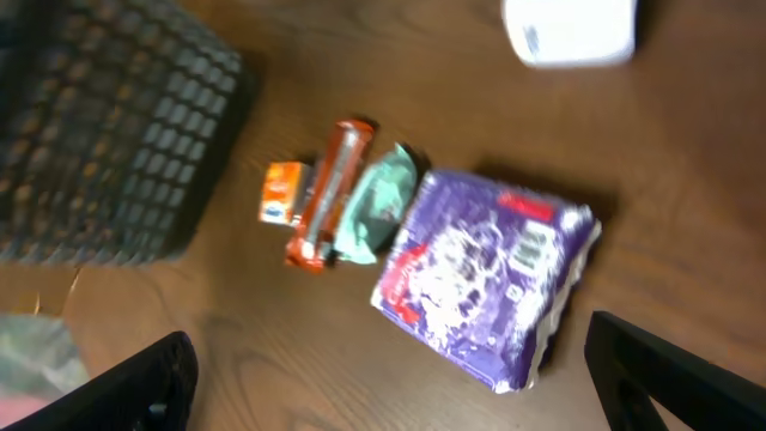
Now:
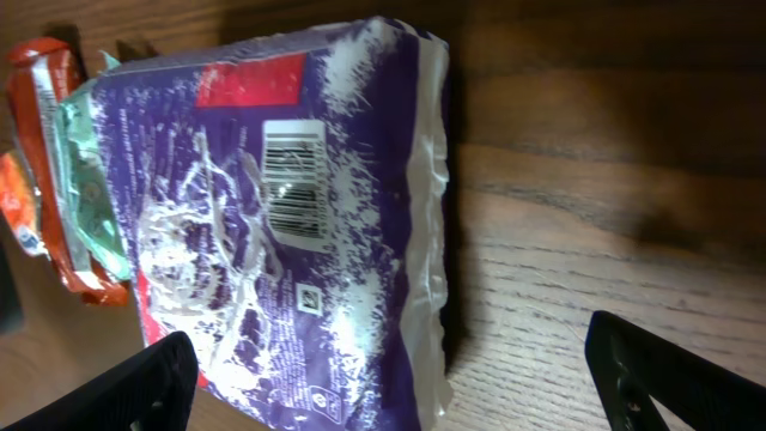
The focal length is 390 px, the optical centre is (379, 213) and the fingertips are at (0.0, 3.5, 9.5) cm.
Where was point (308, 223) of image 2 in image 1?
[530, 263]
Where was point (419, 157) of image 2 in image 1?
[576, 262]
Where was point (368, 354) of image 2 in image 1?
[529, 325]
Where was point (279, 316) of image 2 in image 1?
[493, 295]
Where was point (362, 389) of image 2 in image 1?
[518, 341]
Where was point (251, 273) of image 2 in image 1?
[490, 273]
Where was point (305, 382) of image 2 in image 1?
[489, 330]
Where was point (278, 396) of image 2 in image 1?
[467, 333]
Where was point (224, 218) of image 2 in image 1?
[484, 247]
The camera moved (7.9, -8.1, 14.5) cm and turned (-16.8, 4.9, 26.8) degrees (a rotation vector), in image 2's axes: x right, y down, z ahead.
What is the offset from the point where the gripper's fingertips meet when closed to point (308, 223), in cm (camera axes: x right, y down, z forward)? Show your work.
In image 1: (530, 263)
Lens distortion: small
With the camera's turn undone = (530, 263) rotated by (16.8, -4.9, -26.8) degrees = (477, 86)
Shift in x = 477 - 308 = 169 px
Pixels from centre = 477 - 379 = 98 px
Depth = (focal length * move right - pixels from centre * move ahead) / shift = (390 * 7.9 - 98 * 14.5) / 169 = (3081 - 1421) / 169 = 1660 / 169 = 9.8 cm
Right of the camera = (x - centre x) * depth / focal length = (308 - 379) * 9.8 / 390 = -1.8 cm
Down from the camera = (y - centre y) * depth / focal length = (223 - 213) * 9.8 / 390 = 0.3 cm
Offset = (right, down, depth) - fingertips = (-1.8, 0.3, 9.8) - (0.0, 3.5, 9.5) = (-1.8, -3.2, 0.3) cm
Would closing now pinch that exact spot? no
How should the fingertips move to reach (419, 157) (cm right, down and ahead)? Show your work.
In image 1: (576, 262)
Lens distortion: small
With the camera's turn undone = (576, 262) rotated by (16.8, -4.9, -26.8) degrees = (518, 64)
Shift in x = 518 - 419 = 99 px
Pixels from centre = 518 - 379 = 139 px
Depth = (focal length * move right - pixels from centre * move ahead) / shift = (390 * 7.9 - 139 * 14.5) / 99 = (3081 - 2015.5) / 99 = 1065.5 / 99 = 10.8 cm
Right of the camera = (x - centre x) * depth / focal length = (419 - 379) * 10.8 / 390 = 1.1 cm
Down from the camera = (y - centre y) * depth / focal length = (157 - 213) * 10.8 / 390 = -1.6 cm
Offset = (right, down, depth) - fingertips = (1.1, -1.6, 10.8) - (0.0, 3.5, 9.5) = (1.1, -5.1, 1.3) cm
Would closing now pinch that exact spot? no
